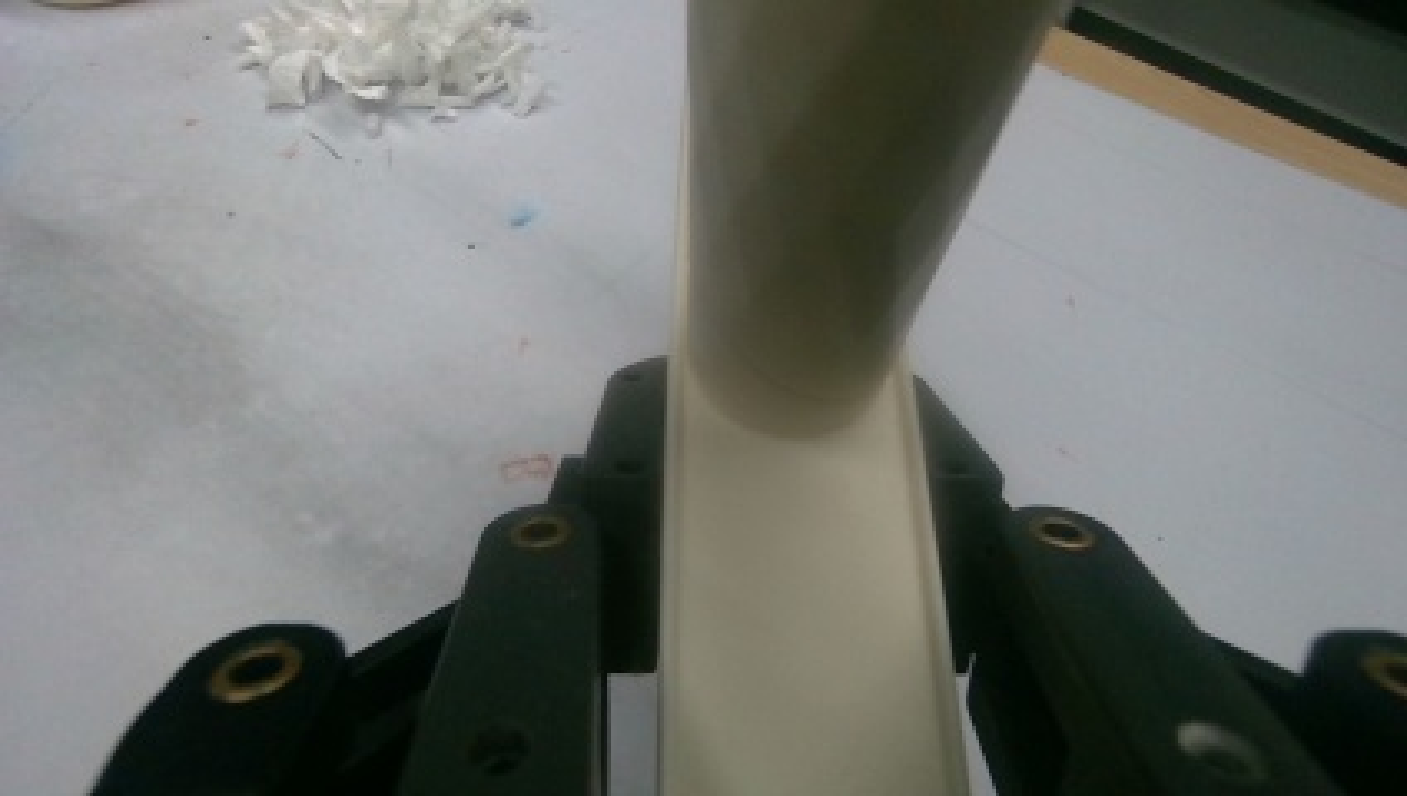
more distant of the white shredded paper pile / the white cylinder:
The white shredded paper pile
